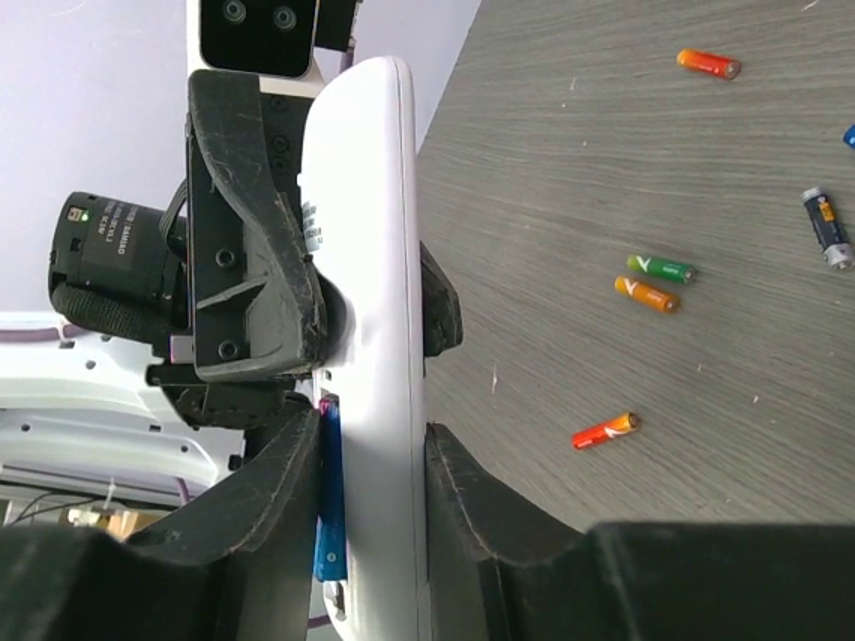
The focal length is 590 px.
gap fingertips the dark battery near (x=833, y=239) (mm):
235
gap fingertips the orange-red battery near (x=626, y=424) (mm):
220
